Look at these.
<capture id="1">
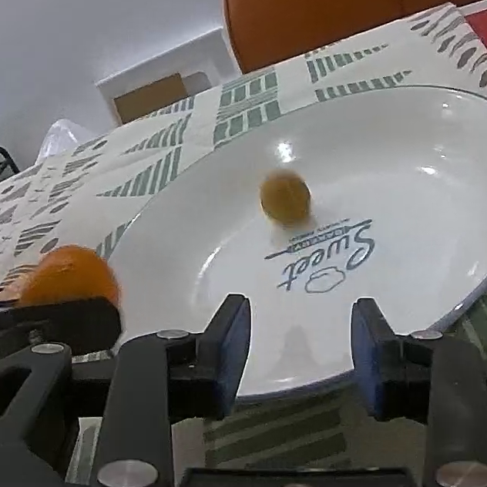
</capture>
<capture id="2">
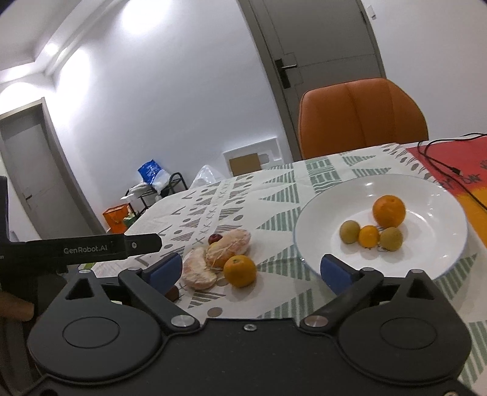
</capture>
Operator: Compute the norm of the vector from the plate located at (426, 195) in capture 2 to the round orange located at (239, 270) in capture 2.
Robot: 25.4 centimeters
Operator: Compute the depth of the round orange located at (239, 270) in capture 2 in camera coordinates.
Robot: 24.7 centimeters
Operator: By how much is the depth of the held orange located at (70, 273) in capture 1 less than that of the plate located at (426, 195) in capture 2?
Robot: 3.0 centimeters
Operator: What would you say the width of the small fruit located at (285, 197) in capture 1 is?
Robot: 2.6 centimeters
